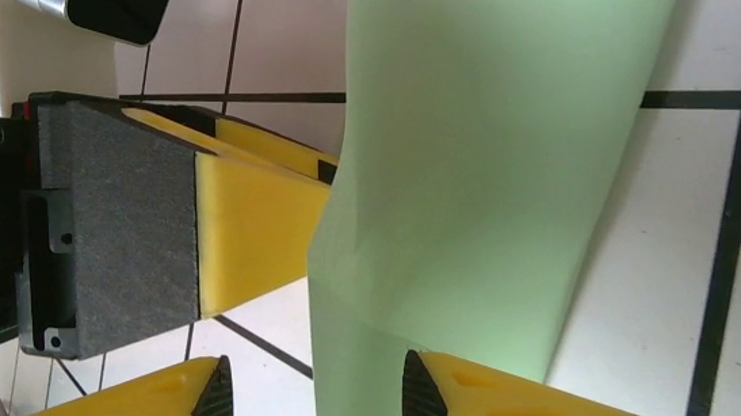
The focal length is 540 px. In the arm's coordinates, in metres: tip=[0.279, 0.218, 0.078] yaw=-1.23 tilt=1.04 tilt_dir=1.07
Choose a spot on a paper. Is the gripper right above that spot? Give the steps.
Paper: pixel (482, 167)
Where the gripper would land: (516, 357)
Gap right in the image: about -0.003 m
Gap up in the image: about 0.051 m
Image right, in the arm's axes = (cos(yaw), sin(yaw)) = (cos(-1.23), sin(-1.23)) = (0.334, -0.942)
Image up, in the arm's axes = (-sin(yaw), cos(yaw)) = (0.942, 0.334)
Move = gap right * image right + gap up * image up = -0.003 * (0.334, -0.942) + 0.051 * (0.942, 0.334) = (0.047, 0.020) m
Goal = tip + move = (0.279, 0.218) + (0.047, 0.020) = (0.326, 0.238) m
Length of the move = sqrt(0.047^2 + 0.020^2) = 0.051 m
Lined up (within 0.02 m)? 0.051 >= 0.02, so no
